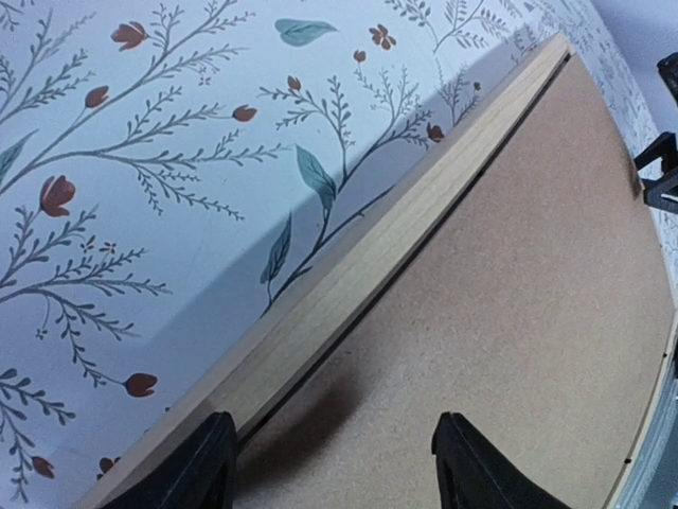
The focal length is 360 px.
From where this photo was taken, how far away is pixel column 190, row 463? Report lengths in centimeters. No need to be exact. 6 cm
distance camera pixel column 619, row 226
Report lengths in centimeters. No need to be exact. 22 cm
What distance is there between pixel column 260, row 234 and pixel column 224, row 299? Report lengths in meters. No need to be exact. 0.03 m
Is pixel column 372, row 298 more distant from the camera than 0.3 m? no
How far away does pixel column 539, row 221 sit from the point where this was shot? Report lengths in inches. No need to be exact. 7 in
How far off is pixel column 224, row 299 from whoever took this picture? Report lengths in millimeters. 125 mm
